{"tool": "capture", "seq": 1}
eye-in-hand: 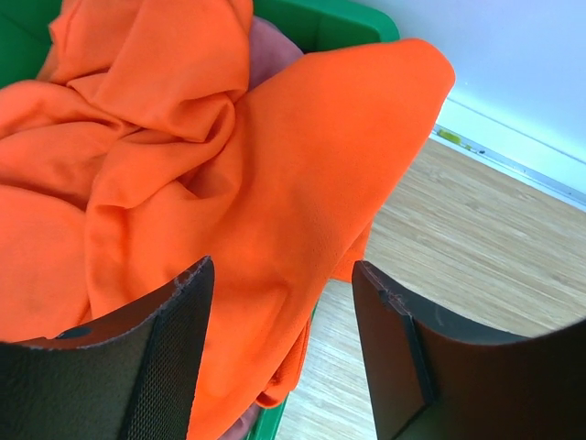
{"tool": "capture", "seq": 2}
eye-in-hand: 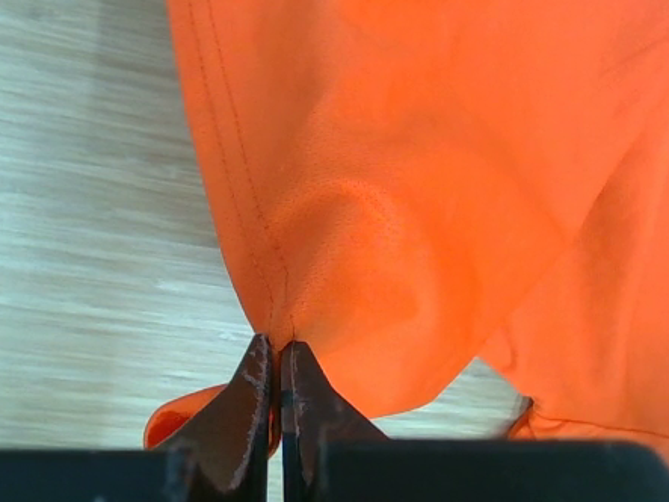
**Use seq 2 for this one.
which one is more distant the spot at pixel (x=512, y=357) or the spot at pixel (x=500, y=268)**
The spot at pixel (x=512, y=357) is further away.

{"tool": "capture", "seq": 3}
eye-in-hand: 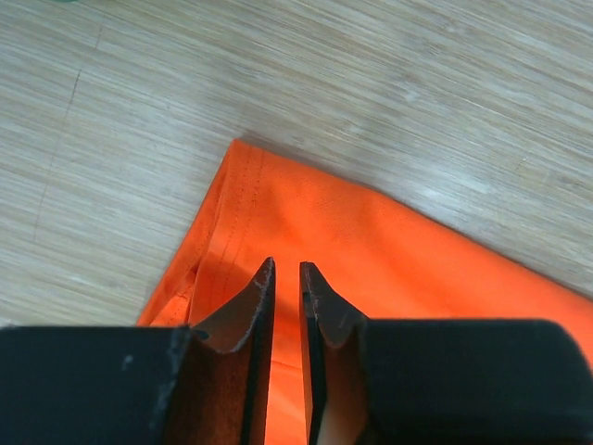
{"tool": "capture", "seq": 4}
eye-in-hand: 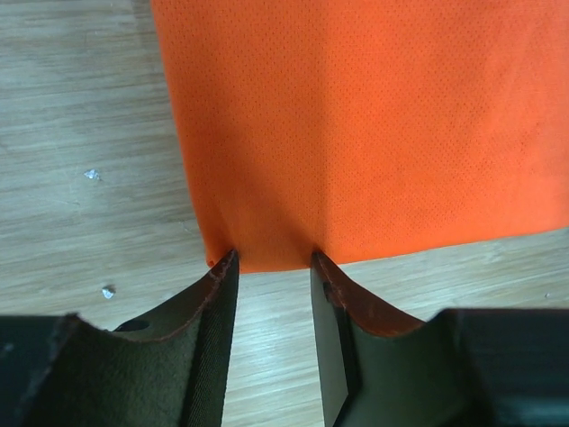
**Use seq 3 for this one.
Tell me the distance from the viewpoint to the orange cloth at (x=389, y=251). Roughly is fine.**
I'd say 0.20 m.

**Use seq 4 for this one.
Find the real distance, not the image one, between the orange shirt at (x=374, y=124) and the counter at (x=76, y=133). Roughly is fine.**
Best guess: 0.10 m.

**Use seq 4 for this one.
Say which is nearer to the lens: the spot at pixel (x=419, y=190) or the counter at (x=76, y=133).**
The nearer one is the counter at (x=76, y=133).

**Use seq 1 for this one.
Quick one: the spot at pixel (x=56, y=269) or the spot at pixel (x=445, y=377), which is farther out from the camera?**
The spot at pixel (x=56, y=269), by depth.

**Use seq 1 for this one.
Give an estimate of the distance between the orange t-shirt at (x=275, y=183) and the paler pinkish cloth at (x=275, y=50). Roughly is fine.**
Best guess: 0.08 m.

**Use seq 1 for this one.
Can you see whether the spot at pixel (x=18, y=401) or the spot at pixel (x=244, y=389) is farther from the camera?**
Farther: the spot at pixel (x=244, y=389)

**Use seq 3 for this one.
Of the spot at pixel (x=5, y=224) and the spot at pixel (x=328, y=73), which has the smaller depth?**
The spot at pixel (x=328, y=73) is in front.

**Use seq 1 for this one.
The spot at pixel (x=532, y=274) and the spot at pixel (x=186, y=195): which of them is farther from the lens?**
The more distant is the spot at pixel (x=532, y=274).

